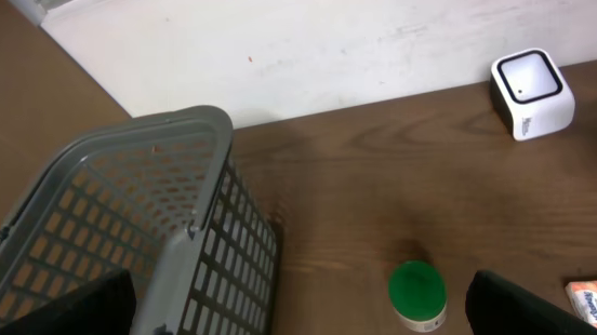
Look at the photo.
**the camera and the surface at (274, 200) less than 400 mm apart? True or false?**
false

**Relative to the surface at (425, 324), how far back does the surface at (55, 10) sit?**
211 mm

**Does the gap between the lens and the surface at (255, 112) exceed 600 mm? True or false?**
true

**Please tell me the depth of the surface at (27, 139) as seen from the camera.**
594 mm

**Find the distance between the surface at (219, 232) and the camera.**
375 mm

**dist the surface at (284, 103) to the surface at (274, 200)?**
218 mm

**In this picture, how far from the camera is the surface at (284, 103)?**
750 mm

